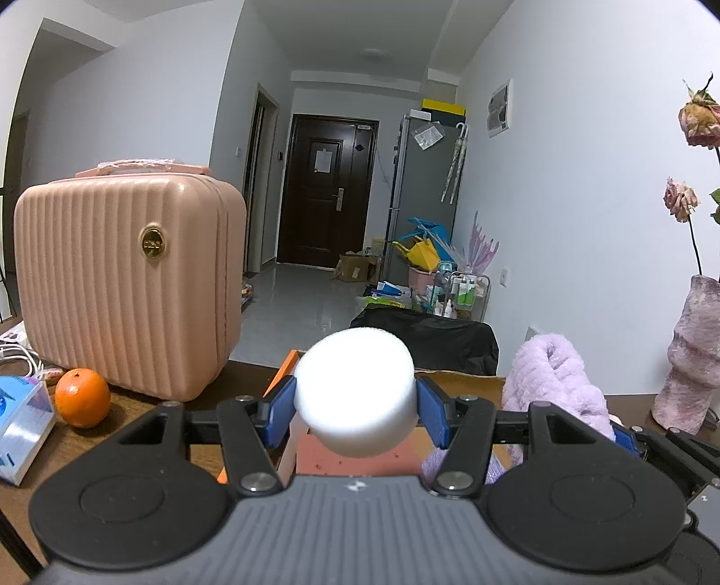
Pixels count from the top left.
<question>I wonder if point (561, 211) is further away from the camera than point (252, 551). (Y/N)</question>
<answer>Y</answer>
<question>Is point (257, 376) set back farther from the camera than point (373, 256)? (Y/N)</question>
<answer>N</answer>
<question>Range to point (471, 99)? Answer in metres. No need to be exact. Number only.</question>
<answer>2.4</answer>
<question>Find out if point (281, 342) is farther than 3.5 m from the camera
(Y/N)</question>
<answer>N</answer>
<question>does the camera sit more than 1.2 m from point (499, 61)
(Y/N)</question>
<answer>Y</answer>
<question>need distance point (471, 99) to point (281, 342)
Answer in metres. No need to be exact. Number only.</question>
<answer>2.5</answer>
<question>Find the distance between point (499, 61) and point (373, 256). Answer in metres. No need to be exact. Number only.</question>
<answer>2.8</answer>
